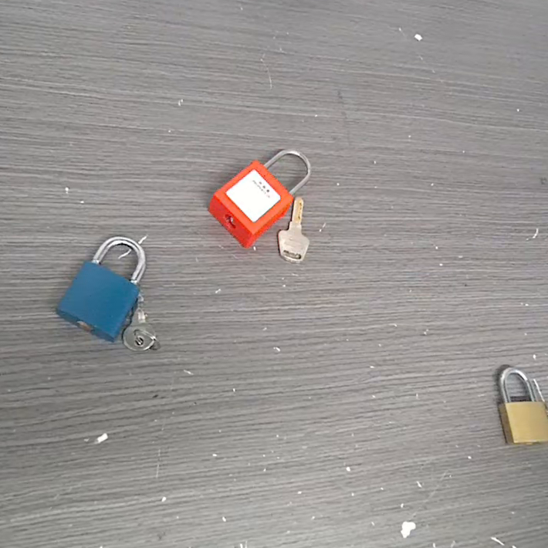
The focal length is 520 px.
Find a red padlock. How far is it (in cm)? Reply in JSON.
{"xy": [251, 203], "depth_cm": 35.5}
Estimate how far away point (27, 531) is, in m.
0.27
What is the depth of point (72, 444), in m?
0.29
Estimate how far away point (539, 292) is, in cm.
42.9
